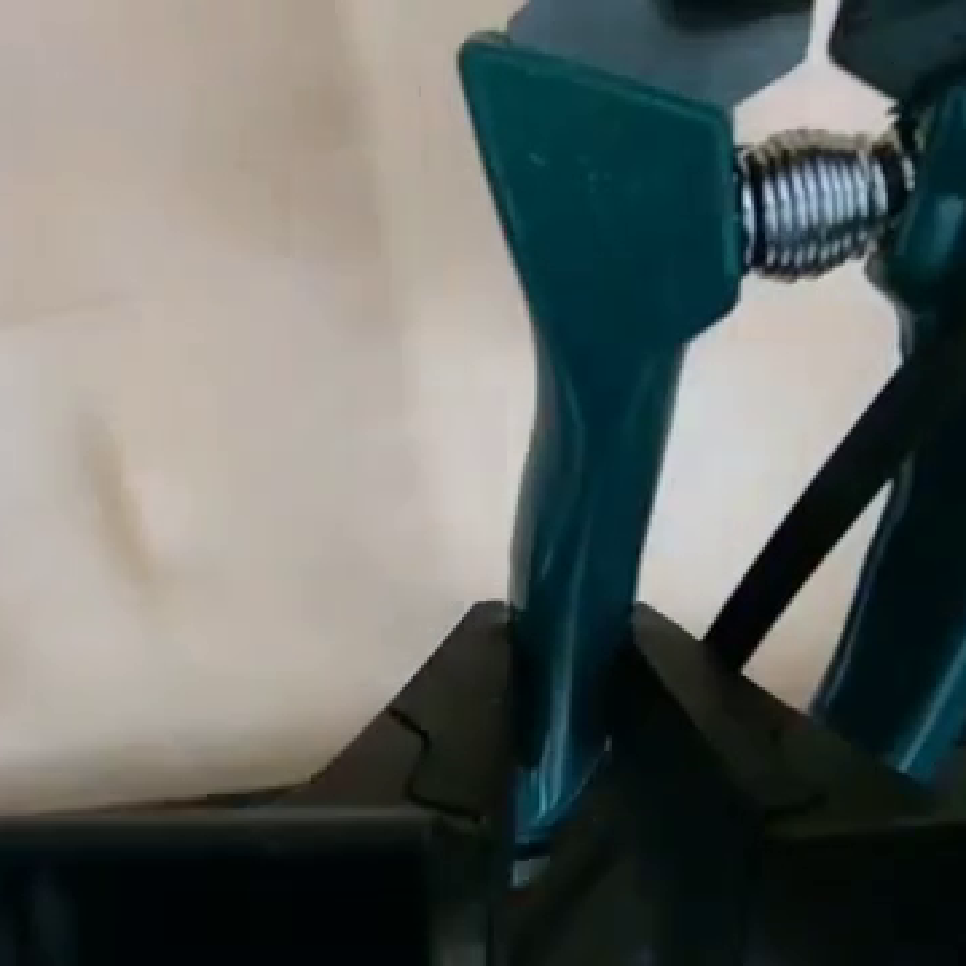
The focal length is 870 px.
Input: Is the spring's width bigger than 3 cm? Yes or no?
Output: No.
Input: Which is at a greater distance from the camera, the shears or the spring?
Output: shears
